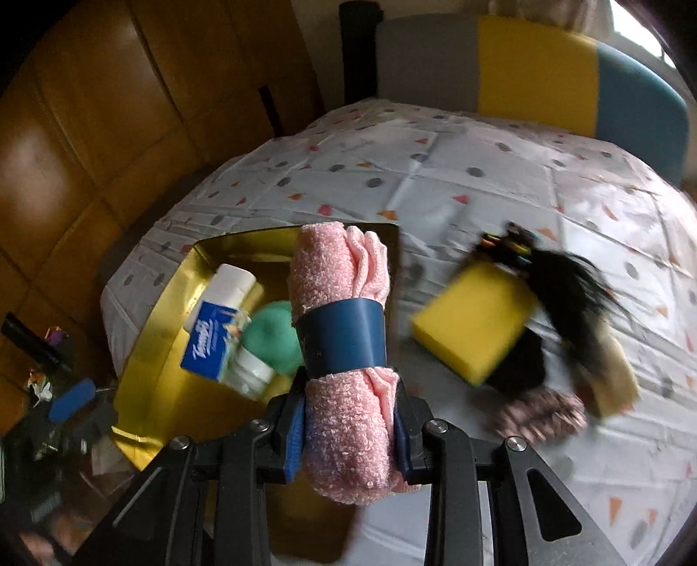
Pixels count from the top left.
What's the straight distance from the pink scrunchie at column 540, row 409 over to the yellow sponge at column 471, row 322 in m? Return JSON.
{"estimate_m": 0.095}
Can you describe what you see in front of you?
My gripper is holding a rolled pink towel with a dark blue band over a bed with a patterned white cover. Below it is a gold tray with a few items in it, including a blue Tempo packet and something round and green. To the right are a yellow block, something black and hair-like, a scrunchie and other small things, and the bed has a grey, yellow and blue headboard.
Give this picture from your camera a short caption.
Gripper holding a rolled towel above a bed
How far does the camera sit from the rolled pink towel at column 340, row 278 in m? Return JSON.
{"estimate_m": 0.104}
